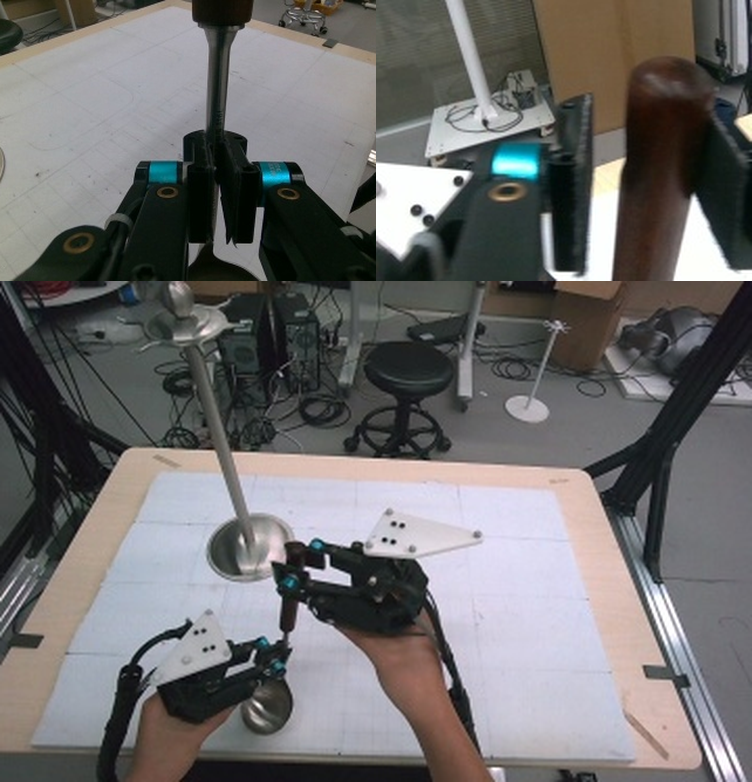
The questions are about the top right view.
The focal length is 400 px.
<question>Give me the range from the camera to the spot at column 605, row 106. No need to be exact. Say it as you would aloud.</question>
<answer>One hundred ninety-one centimetres</answer>
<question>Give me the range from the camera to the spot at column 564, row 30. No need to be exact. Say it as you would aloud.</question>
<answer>One hundred seventy-two centimetres</answer>
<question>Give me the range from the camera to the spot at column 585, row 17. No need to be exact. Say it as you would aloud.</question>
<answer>One hundred seventy-two centimetres</answer>
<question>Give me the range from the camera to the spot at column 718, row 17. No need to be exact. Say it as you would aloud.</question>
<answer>Two hundred eleven centimetres</answer>
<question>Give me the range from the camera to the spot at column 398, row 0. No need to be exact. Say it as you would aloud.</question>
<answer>Two hundred thirty-six centimetres</answer>
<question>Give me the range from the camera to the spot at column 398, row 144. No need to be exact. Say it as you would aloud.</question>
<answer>Two hundred fifty-three centimetres</answer>
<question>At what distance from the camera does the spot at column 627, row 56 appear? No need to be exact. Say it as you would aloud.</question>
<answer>One hundred eighty-five centimetres</answer>
